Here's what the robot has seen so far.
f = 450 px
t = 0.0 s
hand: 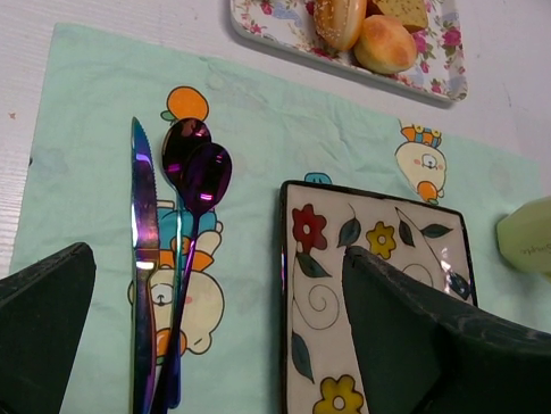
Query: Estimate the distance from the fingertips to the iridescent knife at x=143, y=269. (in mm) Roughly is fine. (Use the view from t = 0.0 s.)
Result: Approximately 183 mm
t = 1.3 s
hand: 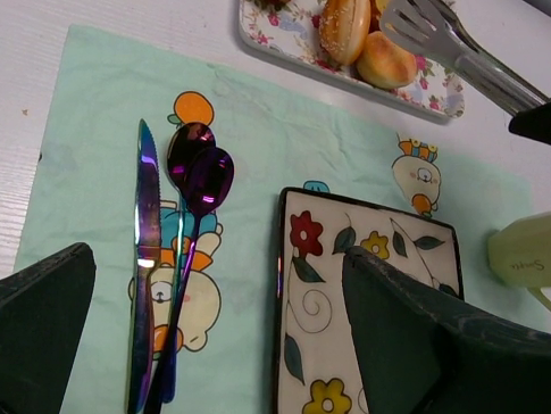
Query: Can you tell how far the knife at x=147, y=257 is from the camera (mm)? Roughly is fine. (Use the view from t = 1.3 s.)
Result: Approximately 333 mm
